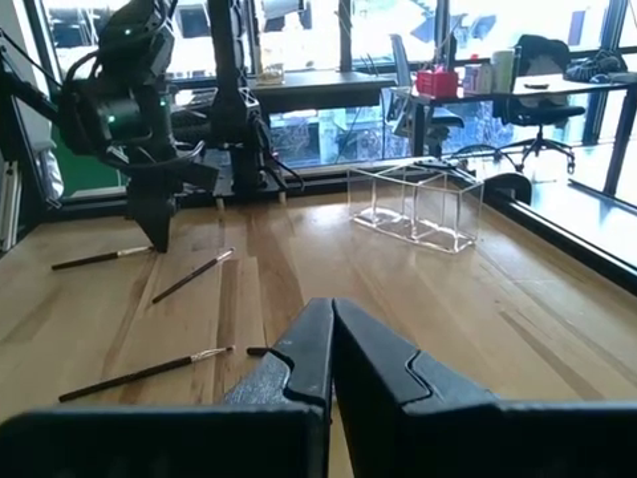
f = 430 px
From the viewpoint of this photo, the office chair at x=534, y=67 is 3.20 m away.
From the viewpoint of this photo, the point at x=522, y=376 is 0.34 m away.
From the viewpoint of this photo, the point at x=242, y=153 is 0.72 m away.
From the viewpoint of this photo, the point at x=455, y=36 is 3.37 m away.
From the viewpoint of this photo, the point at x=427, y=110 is 2.63 m away.
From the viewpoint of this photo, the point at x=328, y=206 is 0.70 m away.
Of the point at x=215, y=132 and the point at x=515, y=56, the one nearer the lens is the point at x=215, y=132.
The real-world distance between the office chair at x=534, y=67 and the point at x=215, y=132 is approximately 3.24 m.
